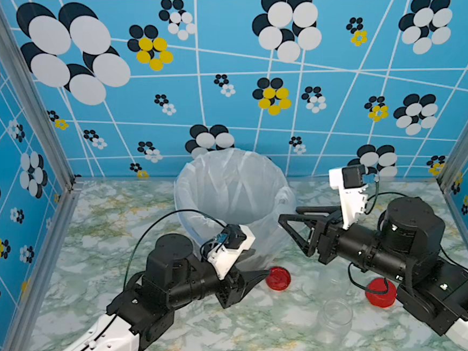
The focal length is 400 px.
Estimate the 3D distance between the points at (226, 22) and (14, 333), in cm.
90.2
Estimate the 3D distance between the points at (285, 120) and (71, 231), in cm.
67.9
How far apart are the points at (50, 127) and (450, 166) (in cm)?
117.6
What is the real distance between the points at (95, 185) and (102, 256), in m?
0.273
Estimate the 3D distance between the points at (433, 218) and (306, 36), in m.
0.606
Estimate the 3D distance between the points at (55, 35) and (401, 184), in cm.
103.7
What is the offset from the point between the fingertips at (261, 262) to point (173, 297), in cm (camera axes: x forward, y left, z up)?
-11.0, 14.6, -4.2
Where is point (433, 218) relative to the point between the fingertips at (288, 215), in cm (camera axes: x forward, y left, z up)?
-16.5, -15.9, -0.3
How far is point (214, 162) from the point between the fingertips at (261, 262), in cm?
29.1
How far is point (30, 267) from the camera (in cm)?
106.8
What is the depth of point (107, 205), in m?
1.169
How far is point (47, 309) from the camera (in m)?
0.960
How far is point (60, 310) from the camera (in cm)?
96.0
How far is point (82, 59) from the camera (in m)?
0.967
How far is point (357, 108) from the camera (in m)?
1.074
